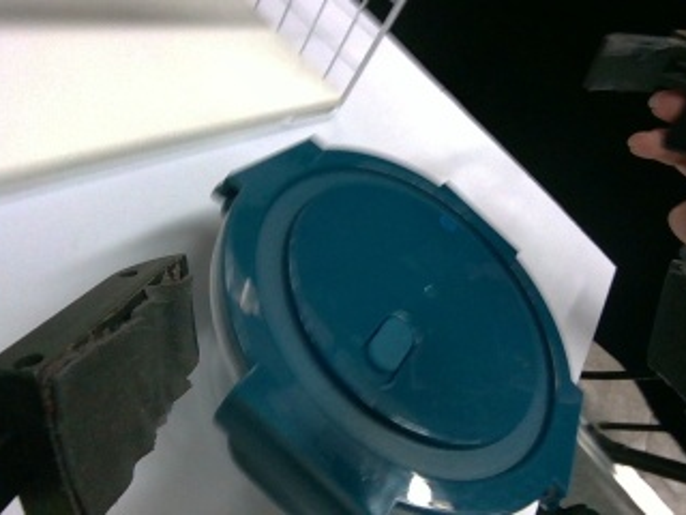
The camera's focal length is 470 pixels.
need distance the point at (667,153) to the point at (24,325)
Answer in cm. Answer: Roughly 29.7 cm
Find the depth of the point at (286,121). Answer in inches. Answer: Roughly 11.9 in
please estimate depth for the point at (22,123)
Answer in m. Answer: Roughly 0.197 m
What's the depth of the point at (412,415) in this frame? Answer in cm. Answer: Roughly 13.4 cm
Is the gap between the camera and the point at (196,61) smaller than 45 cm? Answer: Yes
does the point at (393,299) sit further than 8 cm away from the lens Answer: Yes
